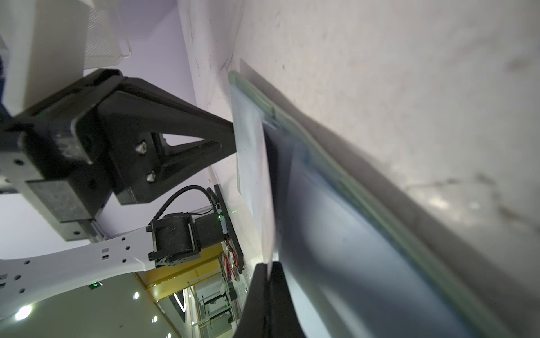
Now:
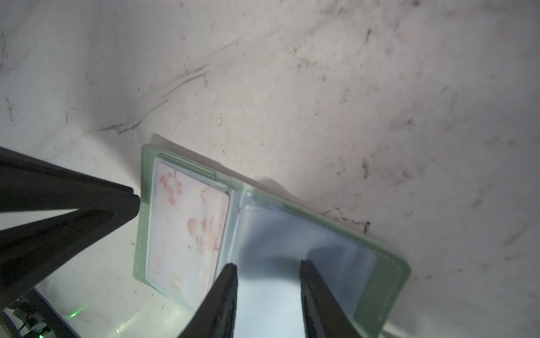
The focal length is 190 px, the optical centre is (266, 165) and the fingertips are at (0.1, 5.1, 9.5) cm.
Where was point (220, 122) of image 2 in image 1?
[278, 22]
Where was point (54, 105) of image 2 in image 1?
[205, 57]
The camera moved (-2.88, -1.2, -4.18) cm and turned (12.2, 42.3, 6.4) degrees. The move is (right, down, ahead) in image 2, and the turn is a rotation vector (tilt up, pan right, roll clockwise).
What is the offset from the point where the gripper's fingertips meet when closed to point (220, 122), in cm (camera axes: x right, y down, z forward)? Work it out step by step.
Same point in image 1: (278, 22)
Lens distortion: small
Corrected for the turn = (278, 22) rotated by (-12.2, -42.3, -6.4) degrees = (106, 56)
Parallax in x = 106 - 220 = -114 px
Pixels from centre = 106 - 266 = -160 px
Depth = (focal length · move right - pixels from centre · move ahead) / parallax = (190 · (-2.88) - (-160) · (-4.18)) / (-114) = (-547.2 - 668.8) / (-114) = -1216 / (-114) = 10.7 cm
Right of the camera ≈ -2.6 cm
Down from the camera ≈ -2.2 cm
Offset = (right, down, depth) - fingertips = (-2.6, -2.2, 10.7) - (0.1, 5.1, 9.5) = (-2.7, -7.3, 1.2) cm
Would closing now pinch that exact spot? no
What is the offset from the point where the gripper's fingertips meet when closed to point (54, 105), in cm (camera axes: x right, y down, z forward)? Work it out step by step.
Same point in image 1: (205, 57)
Lens distortion: small
Corrected for the turn = (205, 57) rotated by (-12.2, -42.3, -6.4) degrees = (-54, 64)
Parallax in x = -54 - 54 = -108 px
Pixels from centre = -54 - 266 = -320 px
Depth = (focal length · move right - pixels from centre · move ahead) / parallax = (190 · (-2.88) - (-320) · (-4.18)) / (-108) = (-547.2 - 1337.6) / (-108) = -1884.8 / (-108) = 17.5 cm
Right of the camera ≈ -19.7 cm
Down from the camera ≈ -5.1 cm
Offset = (right, down, depth) - fingertips = (-19.7, -5.1, 17.5) - (0.1, 5.1, 9.5) = (-19.8, -10.2, 8.0) cm
Would closing now pinch that exact spot? no
